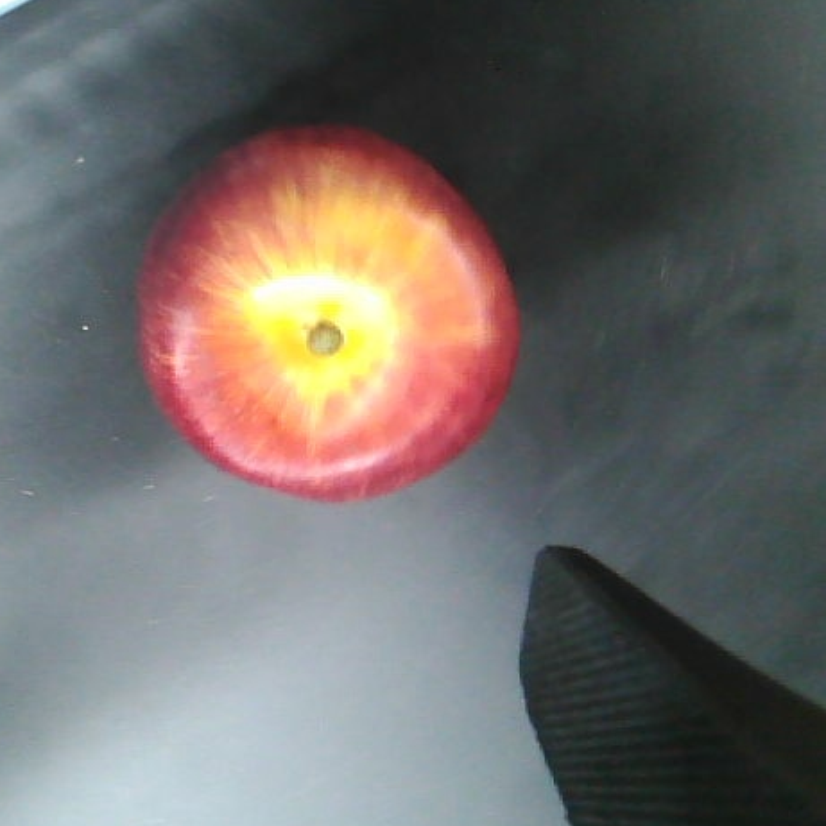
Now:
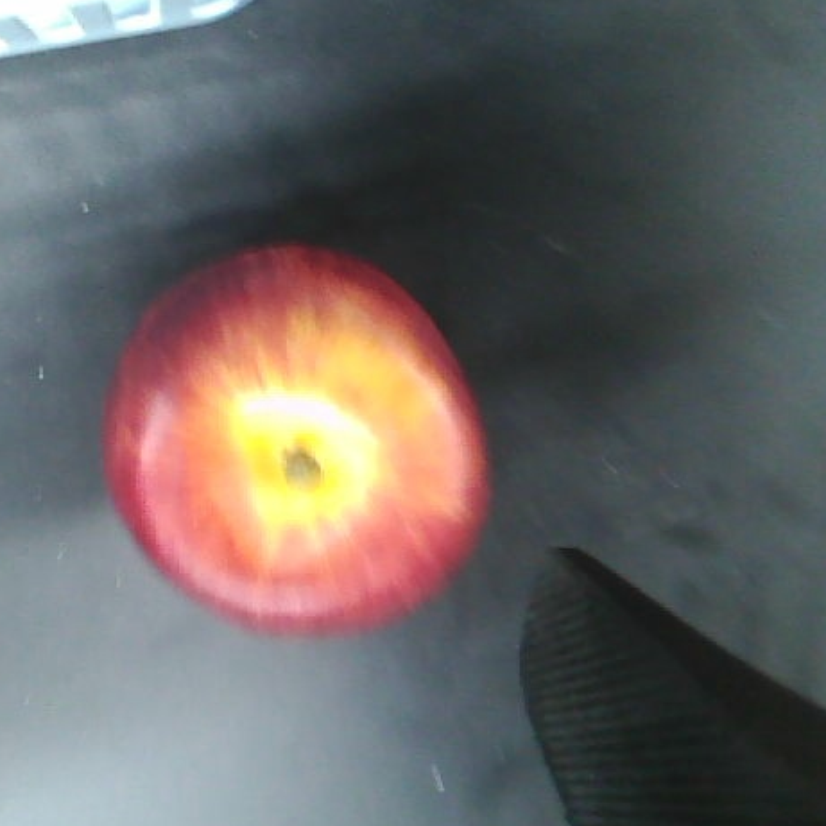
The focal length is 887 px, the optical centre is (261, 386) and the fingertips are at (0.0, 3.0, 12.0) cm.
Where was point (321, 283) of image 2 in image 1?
[300, 157]
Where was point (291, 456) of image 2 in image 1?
[312, 328]
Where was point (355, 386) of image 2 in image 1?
[353, 244]
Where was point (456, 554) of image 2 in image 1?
[489, 375]
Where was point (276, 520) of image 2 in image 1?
[313, 390]
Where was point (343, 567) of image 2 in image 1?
[386, 417]
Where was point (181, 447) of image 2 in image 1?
[206, 344]
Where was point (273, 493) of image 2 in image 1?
[303, 367]
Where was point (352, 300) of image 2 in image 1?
[333, 164]
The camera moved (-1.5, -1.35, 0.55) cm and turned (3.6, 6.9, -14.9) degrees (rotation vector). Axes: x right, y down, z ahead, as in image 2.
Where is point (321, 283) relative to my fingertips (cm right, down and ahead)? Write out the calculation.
Match in image 1: (300, 157)
Lens distortion: small
With the camera's turn undone = (300, 157) rotated by (-3.6, -6.9, 14.9) degrees = (244, 219)
Parallax in x = 244 − 321 = -77 px
Pixels from centre = 244 − 261 = -17 px
Depth = (focal length × move right − pixels from centre × move ahead) ÷ parallax = (887 × (-1.5) − (-17) × 0.55) ÷ (-77) = (-1330.5 − (-9.35)) ÷ (-77) = -1321.15 ÷ (-77) = 17.2 cm
Right of the camera = (x − centre x) × depth ÷ focal length = (321 − 261) × 17.2 ÷ 887 = 1.2 cm
Down from the camera = (y − centre y) × depth ÷ focal length = (283 − 386) × 17.2 ÷ 887 = -2.0 cm
Offset = (right, down, depth) − fingertips = (1.2, -2.0, 17.2) − (0.0, 3.0, 12.0) = (1.2, -5.0, 5.2) cm
Is that point where the fingertips would close? no
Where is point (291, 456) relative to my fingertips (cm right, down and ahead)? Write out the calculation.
Match in image 1: (312, 328)
Lens distortion: small
With the camera's turn undone = (312, 328) rotated by (-3.6, -6.9, 14.9) degrees = (212, 384)
Parallax in x = 212 − 291 = -79 px
Pixels from centre = 212 − 261 = -49 px
Depth = (focal length × move right − pixels from centre × move ahead) ÷ parallax = (887 × (-1.5) − (-49) × 0.55) ÷ (-79) = (-1330.5 − (-26.95)) ÷ (-79) = -1303.55 ÷ (-79) = 16.5 cm
Right of the camera = (x − centre x) × depth ÷ focal length = (291 − 261) × 16.5 ÷ 887 = 0.6 cm
Down from the camera = (y − centre y) × depth ÷ focal length = (456 − 386) × 16.5 ÷ 887 = 1.3 cm
Offset = (right, down, depth) − fingertips = (0.6, 1.3, 16.5) − (0.0, 3.0, 12.0) = (0.6, -1.7, 4.5) cm
Is that point where the fingertips would close? no
